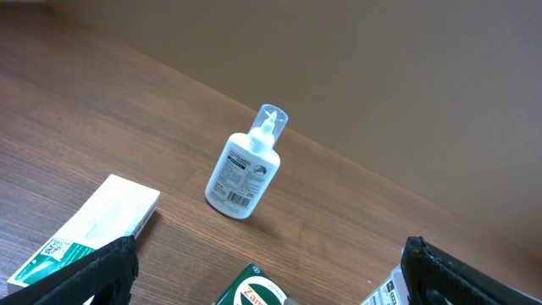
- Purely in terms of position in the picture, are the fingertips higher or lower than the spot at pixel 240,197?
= lower
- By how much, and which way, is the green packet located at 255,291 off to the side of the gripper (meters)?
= left: 0.014
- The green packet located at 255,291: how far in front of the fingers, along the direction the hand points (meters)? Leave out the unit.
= 0.090
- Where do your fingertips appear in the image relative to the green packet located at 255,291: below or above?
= above
